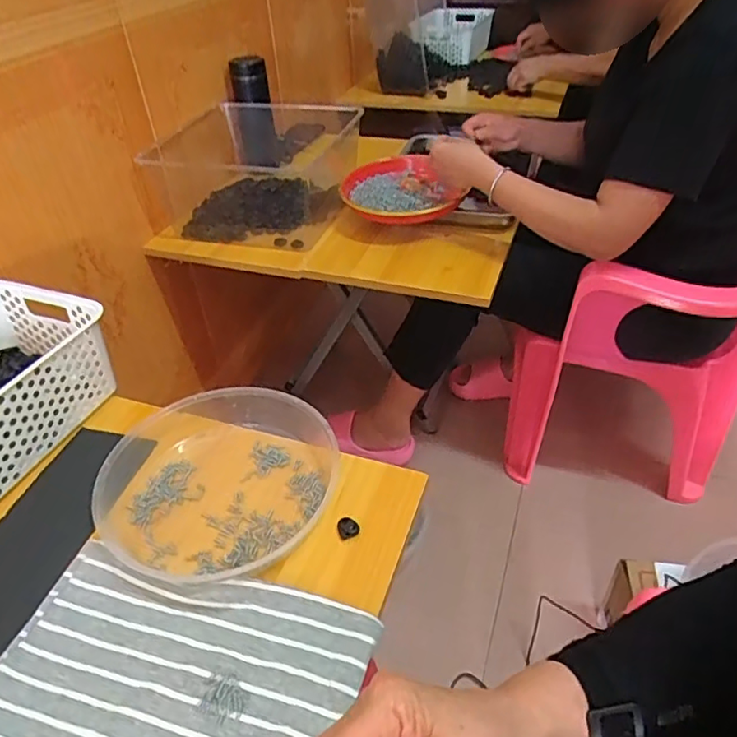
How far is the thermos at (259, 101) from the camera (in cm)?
114.9
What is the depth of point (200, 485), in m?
0.557
